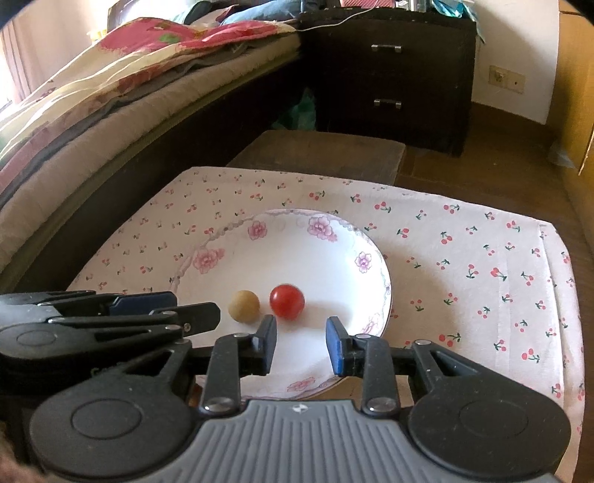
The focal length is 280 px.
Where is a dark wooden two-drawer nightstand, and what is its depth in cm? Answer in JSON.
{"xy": [390, 74], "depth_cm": 70.4}
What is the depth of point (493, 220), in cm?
25.8
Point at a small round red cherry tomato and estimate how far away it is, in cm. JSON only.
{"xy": [286, 301], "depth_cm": 21.2}
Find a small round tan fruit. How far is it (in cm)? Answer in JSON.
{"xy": [243, 305], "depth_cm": 22.1}
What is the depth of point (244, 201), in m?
0.353
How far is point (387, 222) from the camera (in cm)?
28.9
